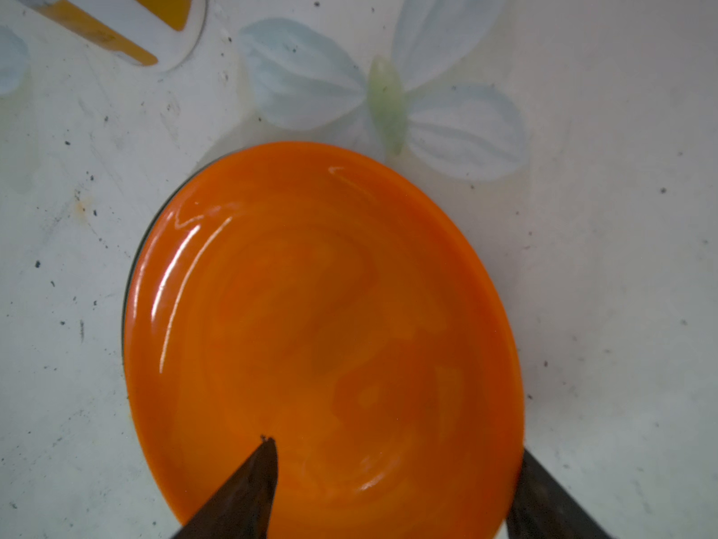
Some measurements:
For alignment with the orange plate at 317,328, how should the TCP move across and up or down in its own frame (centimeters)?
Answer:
Shift 2.6 cm to the left and 2.1 cm up.
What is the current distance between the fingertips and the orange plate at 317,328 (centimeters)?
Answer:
4.9 cm from the fingertips.
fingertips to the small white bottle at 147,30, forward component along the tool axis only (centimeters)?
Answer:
About 7.7 cm along the axis.
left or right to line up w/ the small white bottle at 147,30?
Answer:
The answer is left.
